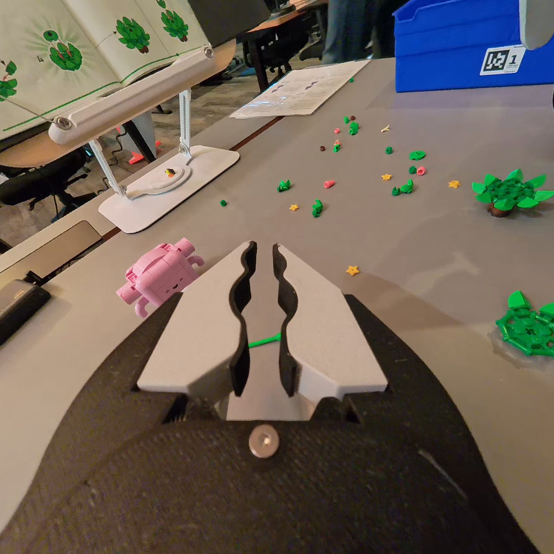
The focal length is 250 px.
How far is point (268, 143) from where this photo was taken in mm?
426

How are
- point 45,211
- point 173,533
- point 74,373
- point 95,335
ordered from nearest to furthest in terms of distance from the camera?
point 173,533, point 74,373, point 95,335, point 45,211

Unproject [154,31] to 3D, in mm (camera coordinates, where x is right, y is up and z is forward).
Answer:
(-138, 276, 270)

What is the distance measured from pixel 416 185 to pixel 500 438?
8.95 inches

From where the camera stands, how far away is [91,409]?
0.059 metres

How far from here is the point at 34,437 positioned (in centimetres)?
19.2

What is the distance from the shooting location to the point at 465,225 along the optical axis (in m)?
0.222

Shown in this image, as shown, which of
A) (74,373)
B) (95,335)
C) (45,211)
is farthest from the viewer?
(45,211)

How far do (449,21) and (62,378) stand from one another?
0.607m

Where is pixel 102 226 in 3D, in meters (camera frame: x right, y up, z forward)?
(-0.274, 0.081, 0.383)

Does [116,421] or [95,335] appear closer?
[116,421]

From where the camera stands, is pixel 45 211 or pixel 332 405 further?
pixel 45 211

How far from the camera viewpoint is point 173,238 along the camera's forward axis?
317 mm

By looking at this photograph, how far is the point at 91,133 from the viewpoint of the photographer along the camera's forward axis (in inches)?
9.87

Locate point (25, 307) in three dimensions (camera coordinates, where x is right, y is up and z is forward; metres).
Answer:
(-0.284, -0.034, 0.276)

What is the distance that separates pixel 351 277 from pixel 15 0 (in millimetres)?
385

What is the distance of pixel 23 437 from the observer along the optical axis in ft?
0.636

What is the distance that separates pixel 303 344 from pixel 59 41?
36.2cm

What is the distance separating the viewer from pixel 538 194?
195 mm

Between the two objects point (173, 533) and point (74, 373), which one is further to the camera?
point (74, 373)

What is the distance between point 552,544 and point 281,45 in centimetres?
289.9

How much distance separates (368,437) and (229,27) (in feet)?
1.512

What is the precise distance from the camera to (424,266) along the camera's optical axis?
8.11 inches
